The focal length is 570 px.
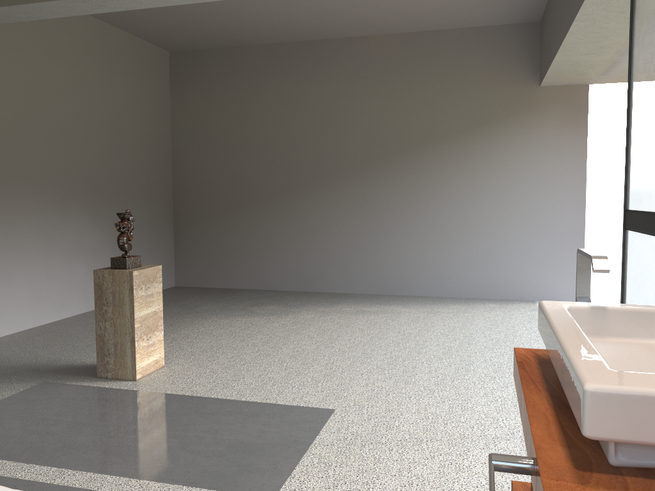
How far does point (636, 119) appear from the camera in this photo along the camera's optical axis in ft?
13.5

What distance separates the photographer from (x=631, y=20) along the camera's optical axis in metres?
2.57

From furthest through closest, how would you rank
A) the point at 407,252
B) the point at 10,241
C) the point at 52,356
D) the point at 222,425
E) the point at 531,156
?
1. the point at 407,252
2. the point at 531,156
3. the point at 10,241
4. the point at 52,356
5. the point at 222,425

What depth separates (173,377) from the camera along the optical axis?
143 inches

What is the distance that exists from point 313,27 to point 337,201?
1970 mm

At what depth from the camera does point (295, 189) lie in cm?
688

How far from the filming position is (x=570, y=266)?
241 inches

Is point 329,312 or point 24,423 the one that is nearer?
point 24,423

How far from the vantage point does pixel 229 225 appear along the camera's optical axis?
281 inches

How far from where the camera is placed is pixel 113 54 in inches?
241

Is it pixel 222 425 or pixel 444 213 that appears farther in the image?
pixel 444 213

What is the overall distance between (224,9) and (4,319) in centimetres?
349

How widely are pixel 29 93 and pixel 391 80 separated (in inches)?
146

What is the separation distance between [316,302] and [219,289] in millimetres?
1534

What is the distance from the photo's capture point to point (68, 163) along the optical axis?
548 cm

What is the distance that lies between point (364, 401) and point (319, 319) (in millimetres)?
2152

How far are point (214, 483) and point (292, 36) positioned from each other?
538cm

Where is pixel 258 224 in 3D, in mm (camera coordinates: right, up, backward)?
(-853, 196, -7040)

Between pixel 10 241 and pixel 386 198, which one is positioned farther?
pixel 386 198

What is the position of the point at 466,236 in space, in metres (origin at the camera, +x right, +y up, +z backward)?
(1.57, 0.03, -6.39)

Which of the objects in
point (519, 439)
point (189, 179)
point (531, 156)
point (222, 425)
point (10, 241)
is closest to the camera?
point (519, 439)

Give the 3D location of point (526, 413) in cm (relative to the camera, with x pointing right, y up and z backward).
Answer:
(41, -36, -119)

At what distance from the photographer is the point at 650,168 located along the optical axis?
153 inches
